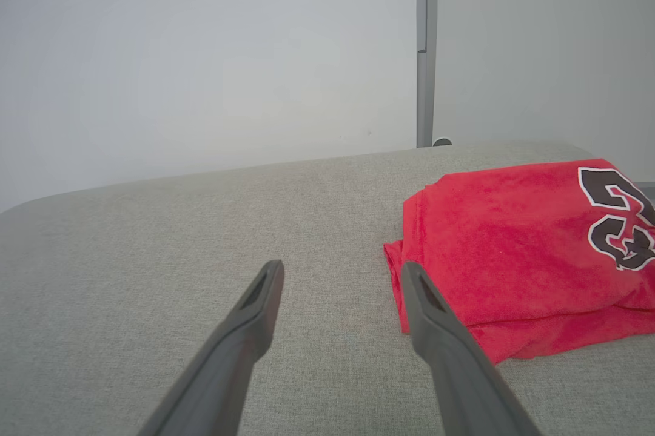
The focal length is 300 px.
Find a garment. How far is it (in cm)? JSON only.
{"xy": [535, 238], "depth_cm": 22.1}
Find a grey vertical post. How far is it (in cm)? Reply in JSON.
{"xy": [427, 89], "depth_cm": 62.7}
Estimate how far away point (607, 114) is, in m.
0.65
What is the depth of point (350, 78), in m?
0.58
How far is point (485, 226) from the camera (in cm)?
23.9
